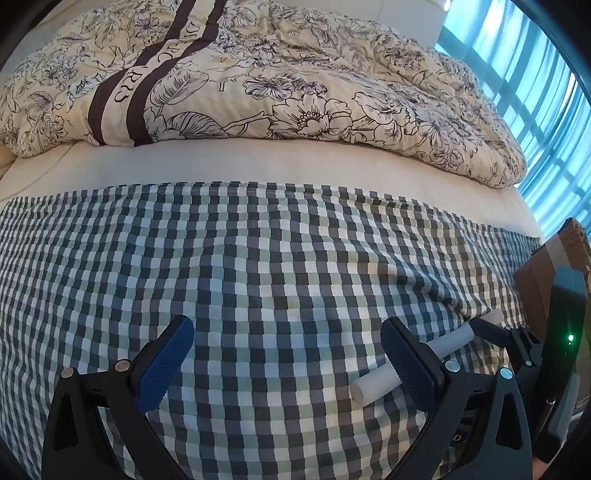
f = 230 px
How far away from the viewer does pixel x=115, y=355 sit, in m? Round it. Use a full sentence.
In camera coordinates, pixel x=115, y=355 has a depth of 0.12 metres.
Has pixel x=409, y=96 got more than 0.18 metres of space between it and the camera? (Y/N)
Y.
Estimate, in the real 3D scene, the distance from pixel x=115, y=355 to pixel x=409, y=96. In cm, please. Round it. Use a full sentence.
As the crow flies, pixel x=115, y=355 to pixel x=409, y=96 is 55 centimetres.
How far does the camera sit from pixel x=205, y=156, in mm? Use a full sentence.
The distance from the camera to pixel x=205, y=156 is 248 millimetres.
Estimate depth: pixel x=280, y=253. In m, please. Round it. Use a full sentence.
The camera is separated from pixel x=280, y=253 by 0.18 metres.
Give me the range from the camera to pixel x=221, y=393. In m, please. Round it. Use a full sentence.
Seen from the camera, pixel x=221, y=393 lies at a depth of 0.12 metres.
